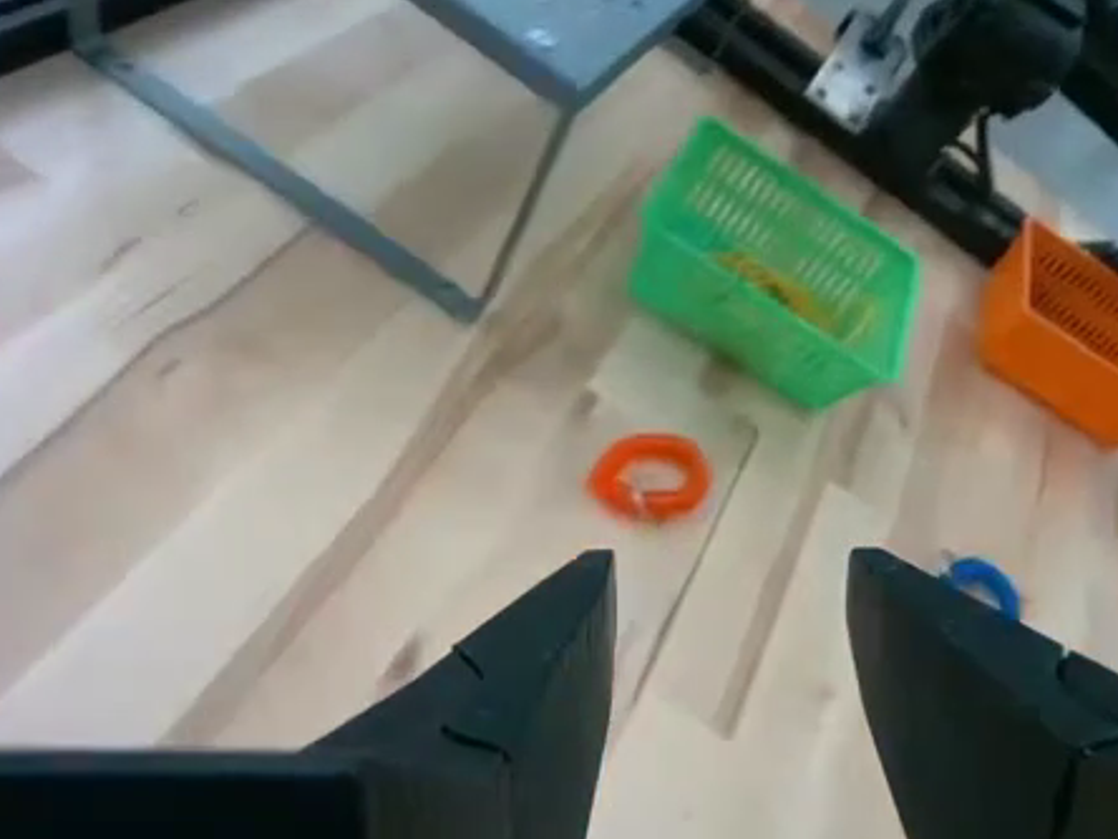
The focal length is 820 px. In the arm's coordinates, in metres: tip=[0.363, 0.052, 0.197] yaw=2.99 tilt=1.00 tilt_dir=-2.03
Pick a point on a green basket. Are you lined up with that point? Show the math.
Green basket: pixel (739, 230)
Spot straight below the gripper: (427, 811)
Gap right in the picture ≈ 0.126 m
Gap up in the picture ≈ 0.318 m
Picture right, in the arm's axes = (cos(yaw), sin(yaw)) = (cos(2.99), sin(2.99)) = (-0.989, 0.151)
Picture up, in the arm's axes = (-sin(yaw), cos(yaw)) = (-0.151, -0.989)
Move = gap right × picture right + gap up × picture up = 0.126 × (-0.989, 0.151) + 0.318 × (-0.151, -0.989) = (-0.173, -0.295) m
Target = tip + move = (0.363, 0.052) + (-0.173, -0.295) = (0.190, -0.243) m
Distance to move = √((-0.173)² + (-0.295)²) = 0.342 m
Lined up (within 0.02 m)? 0.342 ≥ 0.02, so no
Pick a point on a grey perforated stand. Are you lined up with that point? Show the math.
Grey perforated stand: pixel (560, 26)
Spot straight below the gripper: (427, 811)
Gap right in the picture ≈ -0.019 m (measured parallel to the ground, though from here the point appears right of the landing spot)
Gap up in the picture ≈ 0.234 m
Picture right, in the arm's axes = (cos(yaw), sin(yaw)) = (cos(2.99), sin(2.99)) = (-0.989, 0.151)
Picture up, in the arm's axes = (-sin(yaw), cos(yaw)) = (-0.151, -0.989)
Move = gap right × picture right + gap up × picture up = -0.019 × (-0.989, 0.151) + 0.234 × (-0.151, -0.989) = (-0.017, -0.234) m
Target = tip + move = (0.363, 0.052) + (-0.017, -0.234) = (0.346, -0.182) m
Distance to move = √((-0.017)² + (-0.234)²) = 0.235 m
Lined up (within 0.02 m)? 0.235 ≥ 0.02, so no
